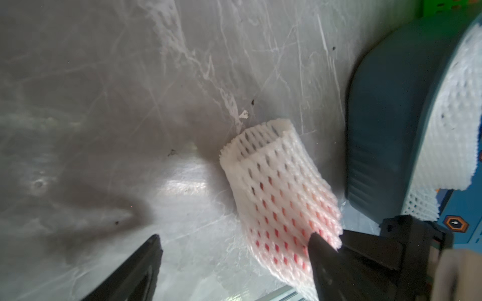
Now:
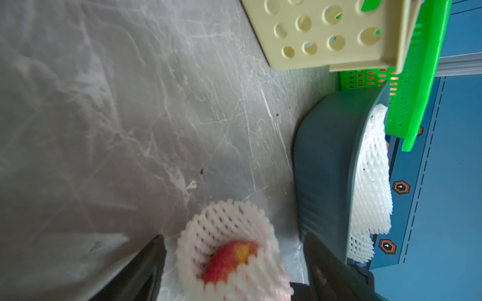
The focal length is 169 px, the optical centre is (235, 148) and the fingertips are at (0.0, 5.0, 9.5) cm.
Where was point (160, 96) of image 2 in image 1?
[217, 16]
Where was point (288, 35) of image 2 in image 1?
out of view
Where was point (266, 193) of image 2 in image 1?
[314, 138]
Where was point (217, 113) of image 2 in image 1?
[269, 40]
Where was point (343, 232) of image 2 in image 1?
[403, 184]
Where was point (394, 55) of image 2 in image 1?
out of view
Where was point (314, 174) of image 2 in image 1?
[372, 119]
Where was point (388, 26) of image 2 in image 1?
out of view
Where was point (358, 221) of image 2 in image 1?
[424, 174]
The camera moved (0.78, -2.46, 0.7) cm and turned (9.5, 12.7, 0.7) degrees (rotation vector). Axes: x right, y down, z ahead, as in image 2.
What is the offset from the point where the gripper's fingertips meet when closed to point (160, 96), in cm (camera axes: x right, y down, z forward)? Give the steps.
Match in image 1: (217, 16)
Lens distortion: small, but non-square pixels can throw off triangulation
Estimated depth ≈ 8.7 cm
Right of the camera ≈ -3.9 cm
Down from the camera ≈ -2.5 cm
Offset = (right, down, depth) − fingertips = (-3.9, -2.5, 8.7) − (0.0, 5.0, 9.5) = (-3.9, -7.5, -0.8) cm
If I closed now, would that point be between the fingertips? no
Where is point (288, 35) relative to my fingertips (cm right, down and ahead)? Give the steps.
Match in image 1: out of view, so can't triangulate
Estimated depth ≈ 10.8 cm
Right of the camera ≈ 3.4 cm
Down from the camera ≈ -6.7 cm
Offset = (right, down, depth) − fingertips = (3.4, -6.7, 10.8) − (0.0, 5.0, 9.5) = (3.4, -11.7, 1.3) cm
If I closed now, would that point be between the fingertips? no
